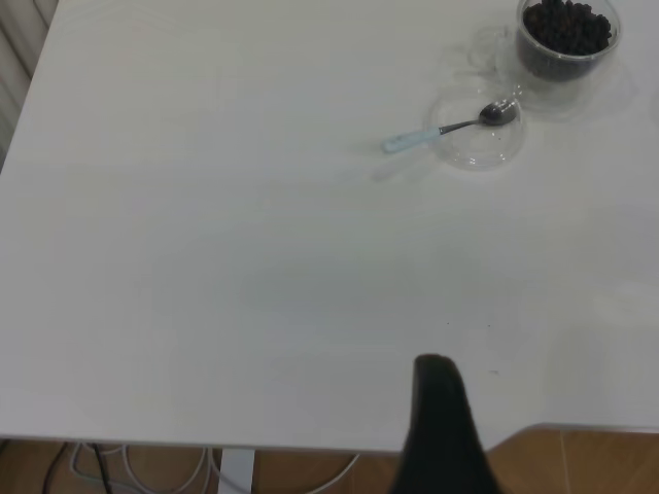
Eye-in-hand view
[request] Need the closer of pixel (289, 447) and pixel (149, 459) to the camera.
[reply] pixel (289, 447)
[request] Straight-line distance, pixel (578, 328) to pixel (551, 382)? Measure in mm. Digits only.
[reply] 49
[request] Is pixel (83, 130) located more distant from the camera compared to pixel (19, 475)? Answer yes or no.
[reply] No.
